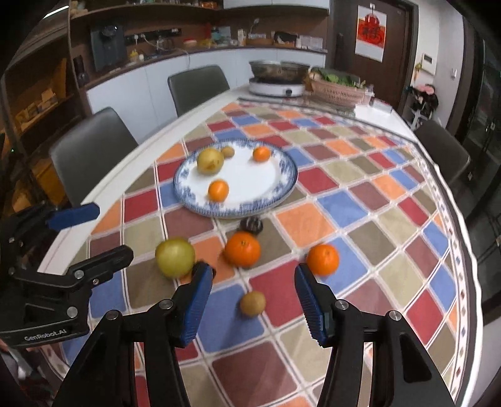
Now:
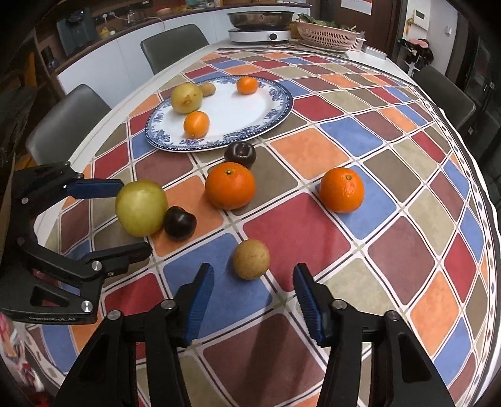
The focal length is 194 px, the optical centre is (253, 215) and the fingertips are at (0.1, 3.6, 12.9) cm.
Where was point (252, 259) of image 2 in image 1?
[253, 303]
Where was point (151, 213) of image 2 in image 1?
[184, 263]
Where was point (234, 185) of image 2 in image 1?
[245, 252]
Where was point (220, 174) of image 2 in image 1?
[236, 243]
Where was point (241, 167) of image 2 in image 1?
[251, 238]
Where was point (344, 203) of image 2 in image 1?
[322, 270]
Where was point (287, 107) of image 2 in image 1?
[292, 182]
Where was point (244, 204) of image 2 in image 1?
[251, 265]
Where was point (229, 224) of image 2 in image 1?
[239, 277]
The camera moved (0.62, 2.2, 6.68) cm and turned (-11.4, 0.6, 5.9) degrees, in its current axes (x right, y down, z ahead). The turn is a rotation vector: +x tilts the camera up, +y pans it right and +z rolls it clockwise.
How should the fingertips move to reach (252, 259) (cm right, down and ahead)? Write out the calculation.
Same point in image 1: (253, 303)
Lens distortion: small
With the camera's turn undone = (253, 303) rotated by (11.4, -0.6, -5.9) degrees = (258, 260)
Shift in x = 258 − 252 = 6 px, too small to triangulate
Estimated depth ≈ 12.3 cm
Right of the camera = (x − centre x) × depth ÷ focal length = (252 − 253) × 12.3 ÷ 194 = -0.1 cm
Down from the camera = (y − centre y) × depth ÷ focal length = (259 − 215) × 12.3 ÷ 194 = 2.8 cm
Offset = (right, down, depth) − fingertips = (-0.1, 2.8, 12.3) − (0.1, 3.6, 12.9) = (-0.2, -0.8, -0.6) cm
Between the fingers? yes
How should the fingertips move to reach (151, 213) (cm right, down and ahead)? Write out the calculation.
Same point in image 1: (184, 263)
Lens distortion: too large to triangulate
Estimated depth ≈ 13.5 cm
Right of the camera ≈ -7.9 cm
Down from the camera ≈ -0.1 cm
Offset = (right, down, depth) − fingertips = (-7.9, -0.1, 13.5) − (0.1, 3.6, 12.9) = (-8.0, -3.7, 0.6) cm
Between the fingers? no
